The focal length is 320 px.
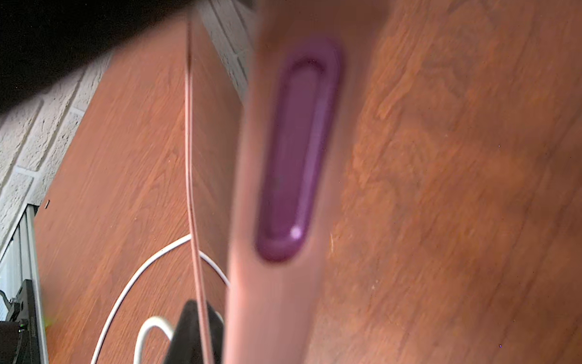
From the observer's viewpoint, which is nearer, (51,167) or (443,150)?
(443,150)

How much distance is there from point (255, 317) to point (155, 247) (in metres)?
0.265

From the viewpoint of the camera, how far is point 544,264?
0.145m

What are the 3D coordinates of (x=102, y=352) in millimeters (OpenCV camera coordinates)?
(-175, 148, 290)

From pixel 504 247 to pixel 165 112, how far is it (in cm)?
31.3

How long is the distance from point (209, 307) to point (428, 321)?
0.102 meters

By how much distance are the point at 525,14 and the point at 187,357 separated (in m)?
0.194

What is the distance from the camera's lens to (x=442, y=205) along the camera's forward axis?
0.550ft

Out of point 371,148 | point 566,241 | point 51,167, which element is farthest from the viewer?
point 51,167

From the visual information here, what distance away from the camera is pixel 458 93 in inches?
6.92

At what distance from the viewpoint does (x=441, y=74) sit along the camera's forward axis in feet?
0.598

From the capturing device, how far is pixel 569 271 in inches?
5.58

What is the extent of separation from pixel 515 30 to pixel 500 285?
106 millimetres

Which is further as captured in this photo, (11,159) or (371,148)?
(11,159)

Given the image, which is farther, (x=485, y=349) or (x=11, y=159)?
(x=11, y=159)

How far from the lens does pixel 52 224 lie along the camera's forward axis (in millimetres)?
468

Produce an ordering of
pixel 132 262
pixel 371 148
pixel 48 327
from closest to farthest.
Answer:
1. pixel 371 148
2. pixel 132 262
3. pixel 48 327

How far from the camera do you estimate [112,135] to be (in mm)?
424

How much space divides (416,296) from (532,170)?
0.066 m

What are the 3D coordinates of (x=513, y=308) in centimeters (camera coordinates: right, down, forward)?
(7.8, 4.1, 14.7)

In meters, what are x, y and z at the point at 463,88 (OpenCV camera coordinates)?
(0.081, -0.044, 0.175)

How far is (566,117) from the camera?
152 mm

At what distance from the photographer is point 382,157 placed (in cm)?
18.8
